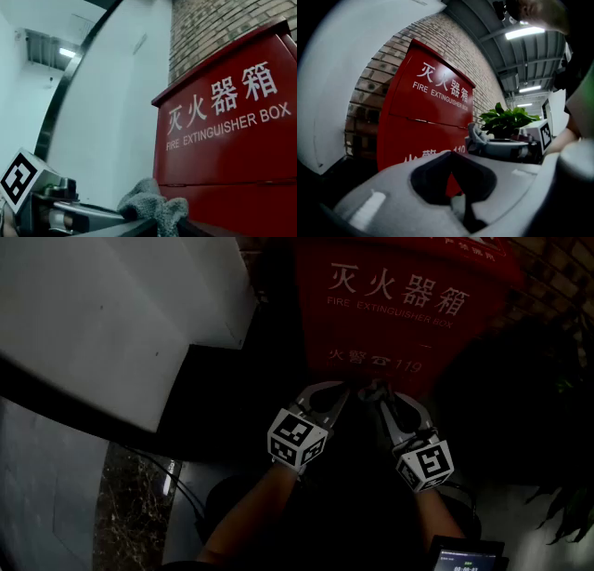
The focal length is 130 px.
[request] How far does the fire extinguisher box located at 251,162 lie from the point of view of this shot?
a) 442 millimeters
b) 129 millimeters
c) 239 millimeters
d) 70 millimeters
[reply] b
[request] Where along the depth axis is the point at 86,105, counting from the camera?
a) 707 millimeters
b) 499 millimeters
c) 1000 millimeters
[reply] a
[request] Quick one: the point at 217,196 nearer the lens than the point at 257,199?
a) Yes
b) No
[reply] b
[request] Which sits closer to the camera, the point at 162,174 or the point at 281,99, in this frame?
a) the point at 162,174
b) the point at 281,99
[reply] b
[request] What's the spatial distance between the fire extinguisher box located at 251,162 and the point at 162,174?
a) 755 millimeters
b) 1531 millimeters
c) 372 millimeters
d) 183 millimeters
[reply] d
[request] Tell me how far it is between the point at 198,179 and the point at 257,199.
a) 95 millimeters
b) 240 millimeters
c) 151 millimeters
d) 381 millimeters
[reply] a
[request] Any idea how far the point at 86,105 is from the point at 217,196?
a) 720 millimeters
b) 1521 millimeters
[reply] a
